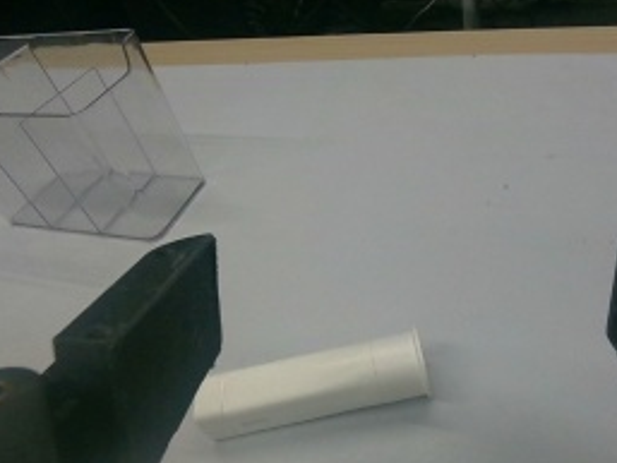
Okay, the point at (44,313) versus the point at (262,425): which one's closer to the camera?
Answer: The point at (262,425).
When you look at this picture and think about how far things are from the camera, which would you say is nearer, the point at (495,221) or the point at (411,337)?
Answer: The point at (411,337).
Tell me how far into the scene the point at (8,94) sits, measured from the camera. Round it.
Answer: 32cm.
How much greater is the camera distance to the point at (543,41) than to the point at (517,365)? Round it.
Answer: 22cm.
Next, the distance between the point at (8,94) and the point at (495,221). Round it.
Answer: 29cm.
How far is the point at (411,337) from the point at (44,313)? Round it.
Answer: 21cm.
